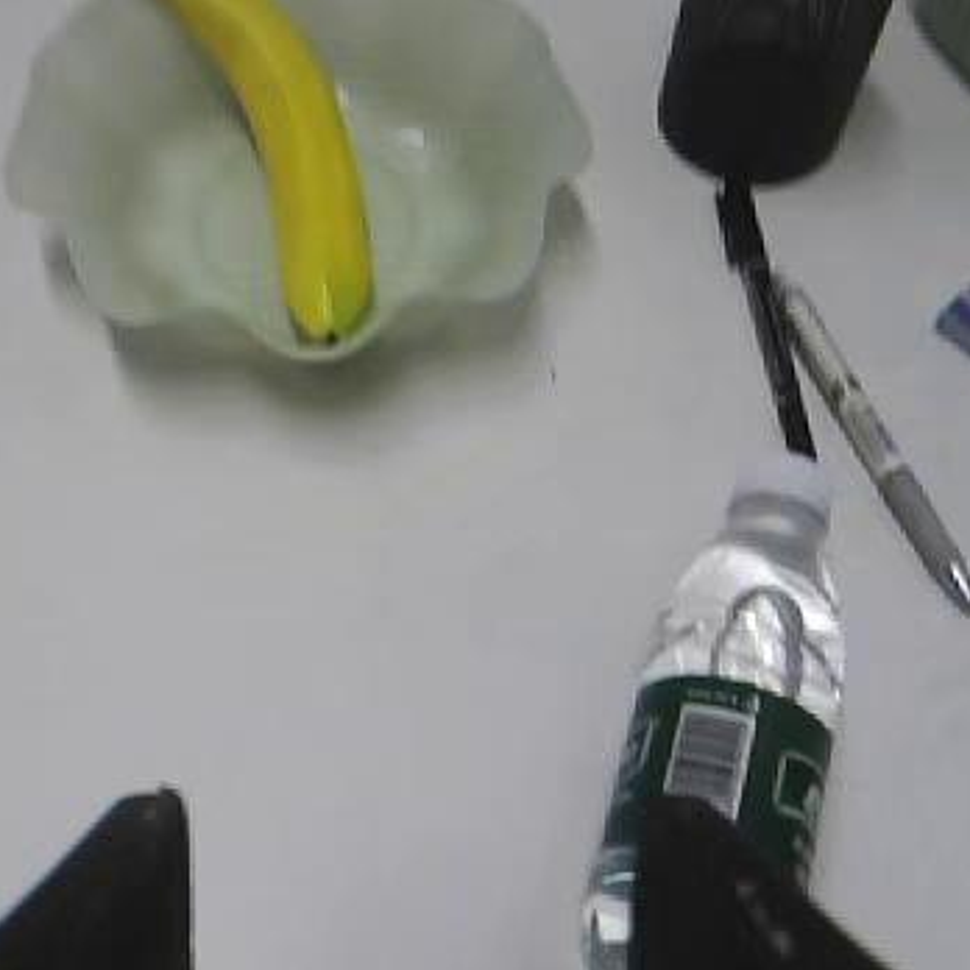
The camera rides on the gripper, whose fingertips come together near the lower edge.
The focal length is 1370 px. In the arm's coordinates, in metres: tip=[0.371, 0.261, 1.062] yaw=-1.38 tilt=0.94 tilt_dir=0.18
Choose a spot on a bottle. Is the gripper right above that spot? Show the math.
Bottle: at (742, 687)
Spot straight below the gripper: below the image
Gap right in the image ≈ 0.106 m
Gap up in the image ≈ 0.141 m
Image right, in the arm's axes = (cos(yaw), sin(yaw)) = (cos(-1.38), sin(-1.38)) = (0.190, -0.982)
Image up, in the arm's axes = (-sin(yaw), cos(yaw)) = (0.982, 0.190)
Move = gap right · image right + gap up · image up = 0.106 · (0.190, -0.982) + 0.141 · (0.982, 0.190) = (0.159, -0.077) m
New position = tip + move = (0.371, 0.261) + (0.159, -0.077) = (0.530, 0.184) m
Distance to move = √(0.159² + (-0.077)²) = 0.177 m
Lined up (within 0.02 m)? 0.177 ≥ 0.02, so no
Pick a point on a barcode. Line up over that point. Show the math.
Barcode: at (709, 748)
Spot straight below the gripper: below the image
Gap right in the image ≈ 0.094 m
Gap up in the image ≈ 0.121 m
Image right, in the arm's axes = (cos(yaw), sin(yaw)) = (cos(-1.38), sin(-1.38)) = (0.190, -0.982)
Image up, in the arm's axes = (-sin(yaw), cos(yaw)) = (0.982, 0.190)
Move = gap right · image right + gap up · image up = 0.094 · (0.190, -0.982) + 0.121 · (0.982, 0.190) = (0.137, -0.069) m
New position = tip + move = (0.371, 0.261) + (0.137, -0.069) = (0.508, 0.192) m
Distance to move = √(0.137² + (-0.069)²) = 0.153 m
Lined up already (within 0.02 m)? 0.153 ≥ 0.02, so no
